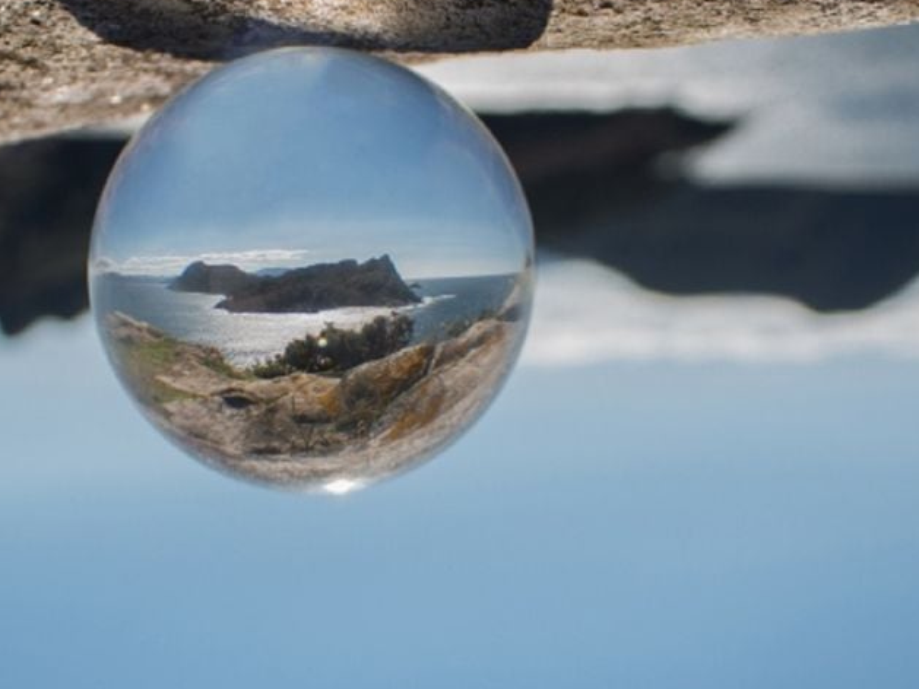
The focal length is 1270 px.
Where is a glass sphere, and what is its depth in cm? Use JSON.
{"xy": [313, 269], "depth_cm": 22.6}
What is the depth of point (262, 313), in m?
0.23
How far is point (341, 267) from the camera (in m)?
0.23
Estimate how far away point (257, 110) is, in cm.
22.3
